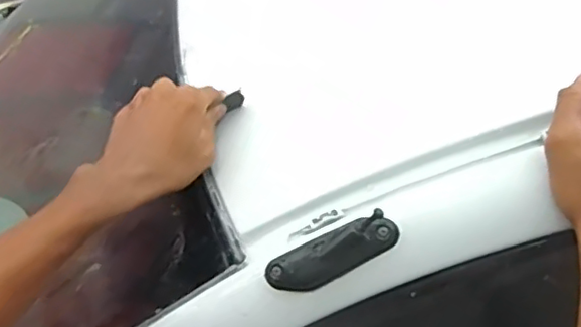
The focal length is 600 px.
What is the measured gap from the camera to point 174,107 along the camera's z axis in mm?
485

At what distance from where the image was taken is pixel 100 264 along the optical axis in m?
0.544

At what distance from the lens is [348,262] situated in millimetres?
428

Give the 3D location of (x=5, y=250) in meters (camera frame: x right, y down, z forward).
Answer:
(-0.193, 0.058, 0.409)

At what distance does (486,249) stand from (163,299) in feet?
0.831

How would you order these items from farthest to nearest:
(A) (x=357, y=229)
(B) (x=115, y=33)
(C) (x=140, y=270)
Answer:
(B) (x=115, y=33)
(C) (x=140, y=270)
(A) (x=357, y=229)

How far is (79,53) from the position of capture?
4.153 ft

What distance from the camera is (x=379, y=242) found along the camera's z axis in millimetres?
425

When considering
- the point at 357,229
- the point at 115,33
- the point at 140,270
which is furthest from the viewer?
the point at 115,33

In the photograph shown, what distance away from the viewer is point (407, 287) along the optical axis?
441 millimetres

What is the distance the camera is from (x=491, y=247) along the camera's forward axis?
43.2 centimetres

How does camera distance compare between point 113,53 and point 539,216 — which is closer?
point 539,216

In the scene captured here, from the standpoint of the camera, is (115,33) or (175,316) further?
(115,33)

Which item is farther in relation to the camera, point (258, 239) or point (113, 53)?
point (113, 53)

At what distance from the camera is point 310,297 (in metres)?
0.448

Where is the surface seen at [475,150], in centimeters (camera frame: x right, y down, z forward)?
(14.1, -1.0, 46.0)

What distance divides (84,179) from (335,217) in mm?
193

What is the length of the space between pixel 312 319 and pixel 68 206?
19.5 cm

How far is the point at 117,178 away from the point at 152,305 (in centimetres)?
10.9

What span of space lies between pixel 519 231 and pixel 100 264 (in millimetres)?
356

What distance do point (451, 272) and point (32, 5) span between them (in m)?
1.404

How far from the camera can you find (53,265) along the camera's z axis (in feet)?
1.413

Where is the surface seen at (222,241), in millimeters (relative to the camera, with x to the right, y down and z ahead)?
(-54, 62, 481)
